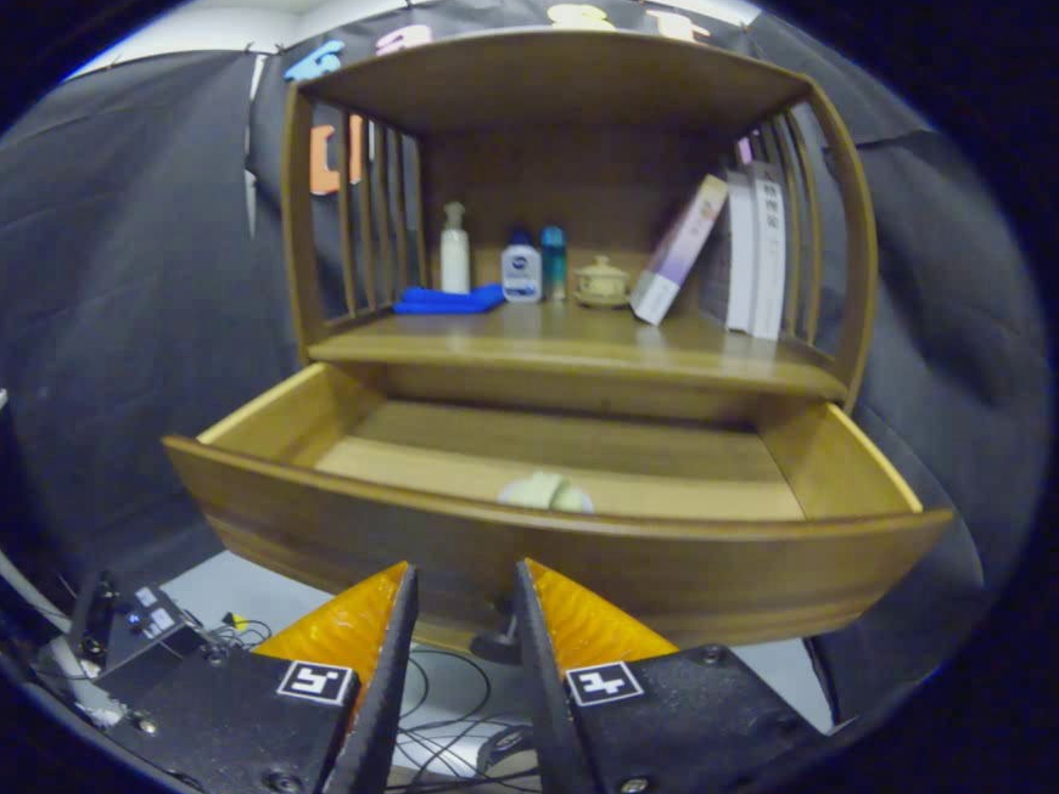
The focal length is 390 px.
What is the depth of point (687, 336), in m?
0.382
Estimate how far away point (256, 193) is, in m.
0.903
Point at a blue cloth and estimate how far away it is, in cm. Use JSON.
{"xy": [450, 299], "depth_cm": 52.8}
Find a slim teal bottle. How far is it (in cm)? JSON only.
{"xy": [553, 262], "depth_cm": 56.2}
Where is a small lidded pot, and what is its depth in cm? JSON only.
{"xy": [600, 283], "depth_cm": 51.3}
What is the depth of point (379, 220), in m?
0.492
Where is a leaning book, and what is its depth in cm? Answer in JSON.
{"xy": [679, 264], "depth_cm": 39.1}
